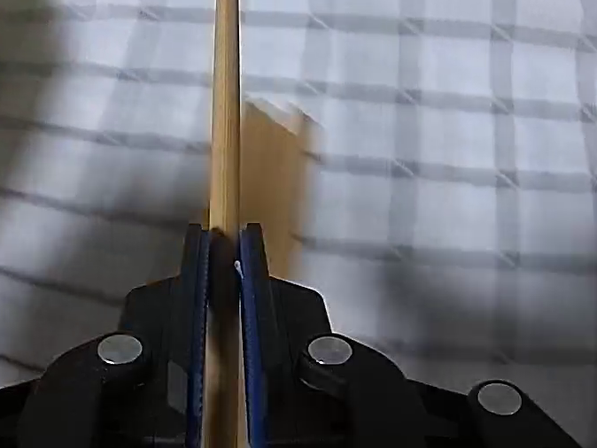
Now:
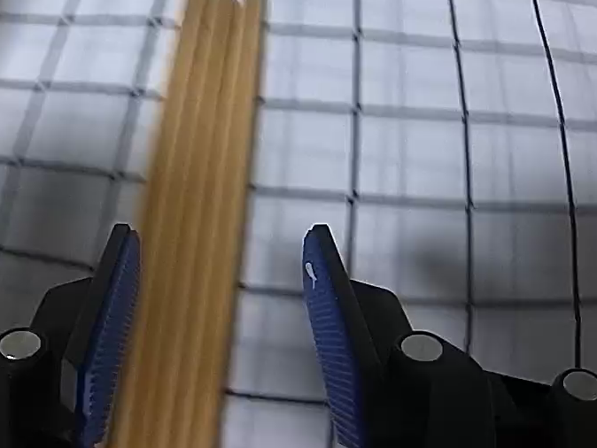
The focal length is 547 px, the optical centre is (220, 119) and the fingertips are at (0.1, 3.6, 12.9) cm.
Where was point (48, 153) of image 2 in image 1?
[91, 282]
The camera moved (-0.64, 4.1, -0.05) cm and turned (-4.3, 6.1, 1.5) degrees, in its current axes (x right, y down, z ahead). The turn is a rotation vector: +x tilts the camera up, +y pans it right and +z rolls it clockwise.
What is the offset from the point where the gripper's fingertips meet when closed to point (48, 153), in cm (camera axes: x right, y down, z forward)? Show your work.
In image 1: (91, 282)
Lens distortion: too large to triangulate
Depth ≈ 22.8 cm
Right of the camera ≈ -7.5 cm
Down from the camera ≈ 1.5 cm
Offset = (right, down, depth) - fingertips = (-7.5, 1.5, 22.8) - (0.1, 3.6, 12.9) = (-7.6, -2.1, 9.9) cm
Between the fingers? no
